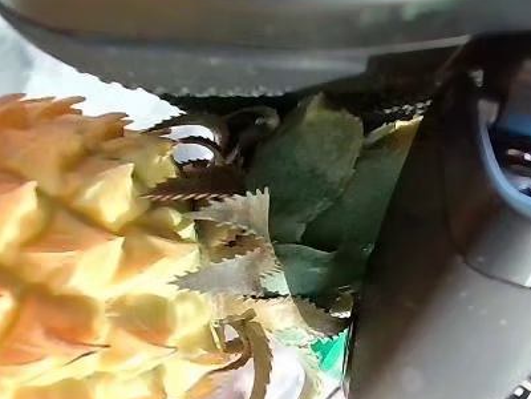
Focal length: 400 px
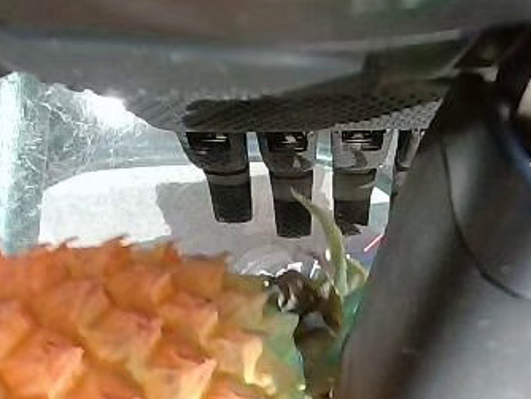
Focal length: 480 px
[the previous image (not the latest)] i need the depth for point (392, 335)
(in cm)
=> approximately 6.8 cm
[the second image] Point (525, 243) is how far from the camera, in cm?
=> approximately 4.7 cm
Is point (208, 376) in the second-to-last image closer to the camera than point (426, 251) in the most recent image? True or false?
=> false
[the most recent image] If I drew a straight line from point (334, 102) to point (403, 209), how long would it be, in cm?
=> approximately 3.1 cm
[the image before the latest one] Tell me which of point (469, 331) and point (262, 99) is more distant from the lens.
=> point (262, 99)
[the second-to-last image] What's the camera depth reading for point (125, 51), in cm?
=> approximately 6.3 cm
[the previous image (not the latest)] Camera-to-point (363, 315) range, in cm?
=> approximately 7.6 cm
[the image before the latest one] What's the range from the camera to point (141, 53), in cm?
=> approximately 6.3 cm
